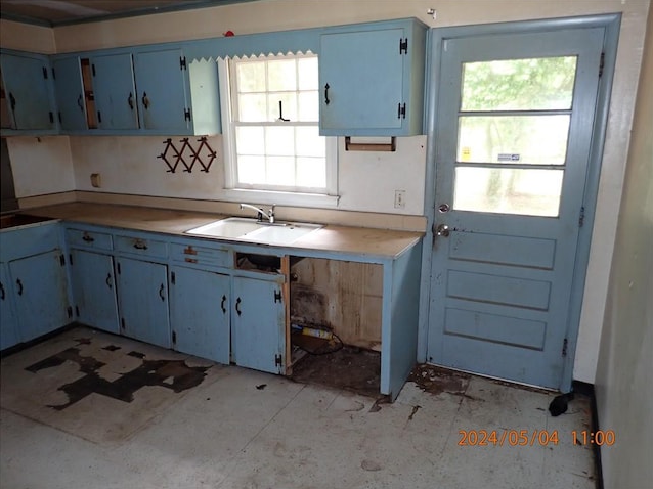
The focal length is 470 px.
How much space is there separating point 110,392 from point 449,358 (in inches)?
85.6

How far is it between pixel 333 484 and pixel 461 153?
76.8 inches

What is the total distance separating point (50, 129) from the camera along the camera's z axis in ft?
12.9

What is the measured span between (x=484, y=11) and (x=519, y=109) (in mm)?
579

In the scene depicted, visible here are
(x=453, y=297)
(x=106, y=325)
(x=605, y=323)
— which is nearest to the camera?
(x=605, y=323)

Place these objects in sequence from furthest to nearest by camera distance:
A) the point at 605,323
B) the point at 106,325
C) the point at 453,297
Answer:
the point at 106,325
the point at 453,297
the point at 605,323

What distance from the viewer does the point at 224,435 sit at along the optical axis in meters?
2.51

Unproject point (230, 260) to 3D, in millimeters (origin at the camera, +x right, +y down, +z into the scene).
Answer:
(-606, 101, 2975)

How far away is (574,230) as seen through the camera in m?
2.64

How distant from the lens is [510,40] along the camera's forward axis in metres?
2.58

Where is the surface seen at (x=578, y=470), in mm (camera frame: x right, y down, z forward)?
(1204, 1077, 2240)

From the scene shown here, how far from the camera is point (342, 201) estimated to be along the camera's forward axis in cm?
325

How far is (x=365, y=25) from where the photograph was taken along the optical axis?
2613mm

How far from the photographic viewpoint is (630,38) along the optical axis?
2336 mm

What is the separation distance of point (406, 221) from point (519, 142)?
818 millimetres

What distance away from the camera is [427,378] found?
305cm

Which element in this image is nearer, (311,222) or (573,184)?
(573,184)

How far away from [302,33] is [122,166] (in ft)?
7.19

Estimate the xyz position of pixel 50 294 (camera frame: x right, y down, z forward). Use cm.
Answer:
(-213, 38, 363)

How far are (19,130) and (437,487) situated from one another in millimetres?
3886

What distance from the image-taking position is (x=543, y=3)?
2471 millimetres

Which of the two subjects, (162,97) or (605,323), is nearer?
(605,323)

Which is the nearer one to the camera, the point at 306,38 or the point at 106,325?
the point at 306,38
